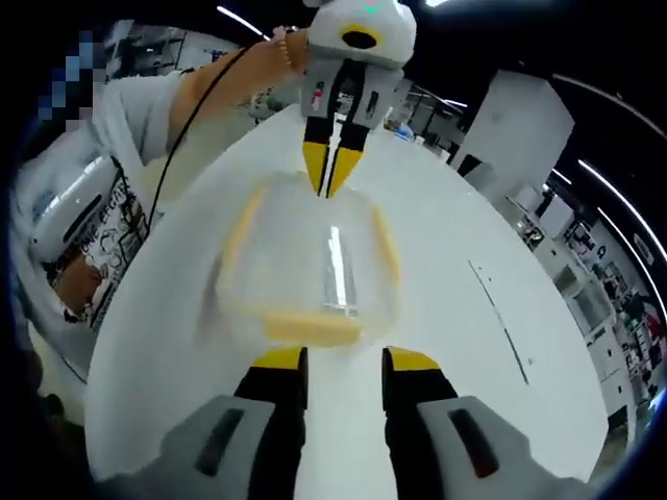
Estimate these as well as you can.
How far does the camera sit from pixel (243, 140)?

52.7 cm

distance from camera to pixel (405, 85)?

457.4 cm

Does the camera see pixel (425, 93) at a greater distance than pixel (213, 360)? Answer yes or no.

yes

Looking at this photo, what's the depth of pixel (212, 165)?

37.7 cm

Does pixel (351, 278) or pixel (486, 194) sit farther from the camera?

pixel (486, 194)

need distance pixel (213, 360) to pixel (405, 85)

669.3 cm

